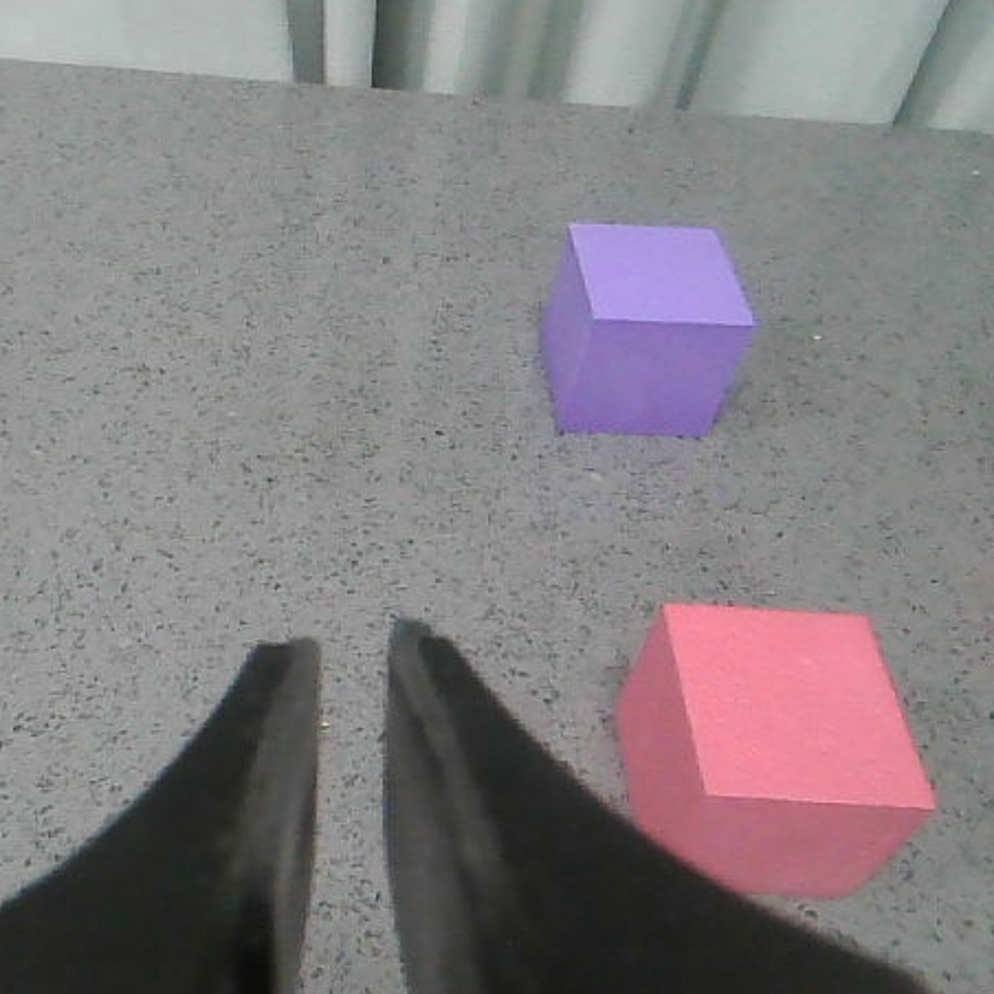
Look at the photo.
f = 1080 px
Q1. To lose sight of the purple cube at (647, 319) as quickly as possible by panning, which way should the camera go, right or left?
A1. left

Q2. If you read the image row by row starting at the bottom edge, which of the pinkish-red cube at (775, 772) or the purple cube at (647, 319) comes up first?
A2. the pinkish-red cube

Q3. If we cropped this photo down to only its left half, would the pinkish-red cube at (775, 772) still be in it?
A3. no

